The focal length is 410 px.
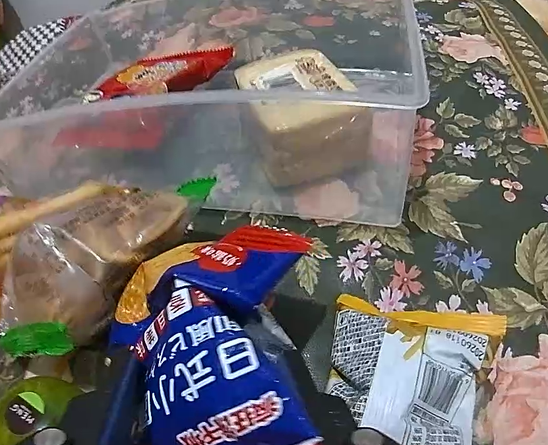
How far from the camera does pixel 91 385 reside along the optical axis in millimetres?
145

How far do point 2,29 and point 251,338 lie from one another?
1.676m

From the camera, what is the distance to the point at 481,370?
128 mm

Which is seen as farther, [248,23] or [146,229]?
[248,23]

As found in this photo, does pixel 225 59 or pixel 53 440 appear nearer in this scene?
pixel 53 440

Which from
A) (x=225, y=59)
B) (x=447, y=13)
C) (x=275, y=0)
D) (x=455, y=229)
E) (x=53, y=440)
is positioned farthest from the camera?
(x=447, y=13)

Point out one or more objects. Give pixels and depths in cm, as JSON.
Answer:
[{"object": "floral cover", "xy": [545, 236], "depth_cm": 15.8}]

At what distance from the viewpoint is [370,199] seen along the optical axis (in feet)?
0.555

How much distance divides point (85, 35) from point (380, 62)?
22.3 centimetres

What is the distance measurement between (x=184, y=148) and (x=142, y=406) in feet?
0.364

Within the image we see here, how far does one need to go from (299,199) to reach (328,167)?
0.025 m

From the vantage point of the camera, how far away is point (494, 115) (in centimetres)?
22.0

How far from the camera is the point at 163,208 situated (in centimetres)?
15.4

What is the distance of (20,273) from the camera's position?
129mm

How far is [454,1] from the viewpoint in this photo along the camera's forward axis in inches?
13.55

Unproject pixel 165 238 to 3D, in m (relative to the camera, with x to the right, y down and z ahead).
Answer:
(-0.040, 0.006, 0.148)

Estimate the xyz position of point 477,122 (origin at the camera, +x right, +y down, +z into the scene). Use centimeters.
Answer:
(12.3, -6.1, 21.8)

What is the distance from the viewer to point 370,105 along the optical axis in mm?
132
